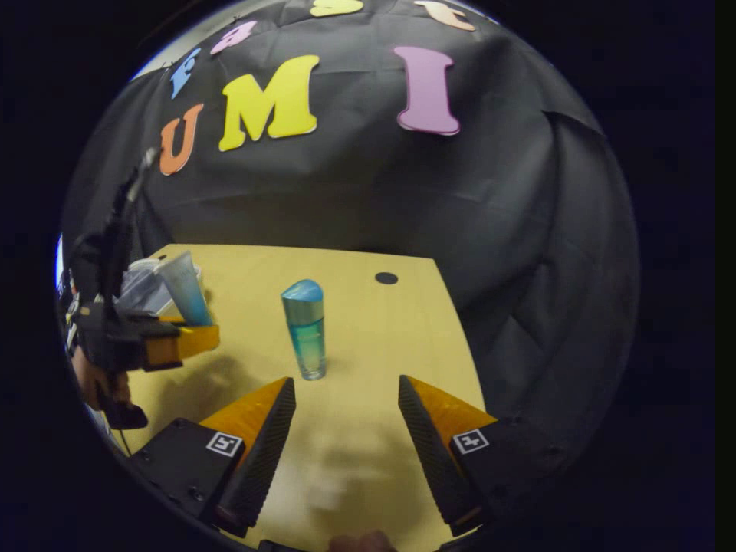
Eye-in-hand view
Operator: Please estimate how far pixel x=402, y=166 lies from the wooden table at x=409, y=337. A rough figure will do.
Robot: 0.53 m
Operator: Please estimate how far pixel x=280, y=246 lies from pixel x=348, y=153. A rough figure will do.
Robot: 0.41 m
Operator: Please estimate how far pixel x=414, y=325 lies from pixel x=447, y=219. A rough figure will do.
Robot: 0.43 m
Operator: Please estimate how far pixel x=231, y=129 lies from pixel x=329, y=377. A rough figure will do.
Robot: 0.88 m
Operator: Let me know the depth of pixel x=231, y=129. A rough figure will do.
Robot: 0.61 m
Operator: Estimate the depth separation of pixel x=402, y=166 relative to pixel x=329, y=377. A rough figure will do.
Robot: 0.33 m
